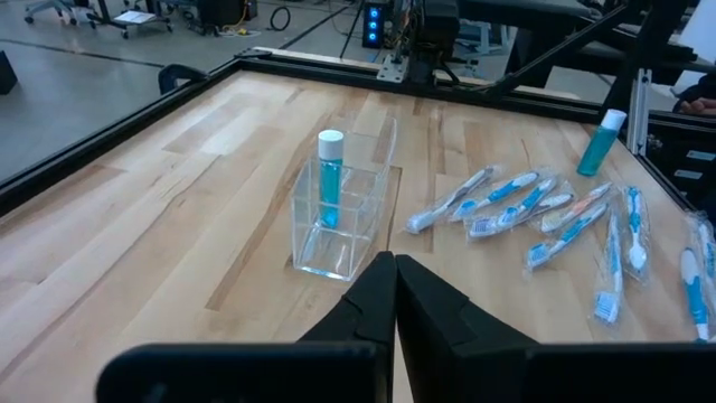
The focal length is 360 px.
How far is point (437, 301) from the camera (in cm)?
7.4
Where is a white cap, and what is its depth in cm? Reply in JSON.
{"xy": [329, 136], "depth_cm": 30.5}
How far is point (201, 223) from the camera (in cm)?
33.2
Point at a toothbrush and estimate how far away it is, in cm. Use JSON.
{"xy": [540, 252], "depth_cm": 33.9}
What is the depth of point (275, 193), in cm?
37.8
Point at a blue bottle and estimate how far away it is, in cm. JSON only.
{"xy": [608, 130], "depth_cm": 44.0}
